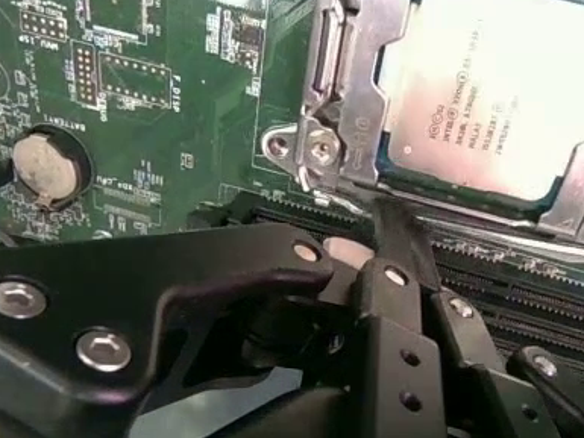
**Which lies at the greater depth: the spot at (207, 88) or the spot at (82, 315)?
[A] the spot at (82, 315)
[B] the spot at (207, 88)**
[B] the spot at (207, 88)

**What is the distance between the camera and the spot at (56, 161)?
[A] 4.2 inches
[B] 11.8 inches
[C] 19.9 inches
[D] 7.0 inches**
[D] 7.0 inches

**Check which of the spot at (138, 314) and the spot at (288, 332) is farther from the camera.
[A] the spot at (138, 314)
[B] the spot at (288, 332)**
[B] the spot at (288, 332)

**So how far away from us is the spot at (46, 259) in this picture?
[A] 6.0 inches
[B] 3.3 inches**
[B] 3.3 inches

**What's the camera depth reading for the spot at (373, 264)?
[A] 9.6 inches
[B] 4.8 inches**
[B] 4.8 inches

**Compute the norm of the vector from the spot at (56, 161) to the spot at (82, 315).
[A] 6.2 inches
[B] 4.4 inches
[C] 12.4 inches
[D] 8.8 inches**
[B] 4.4 inches

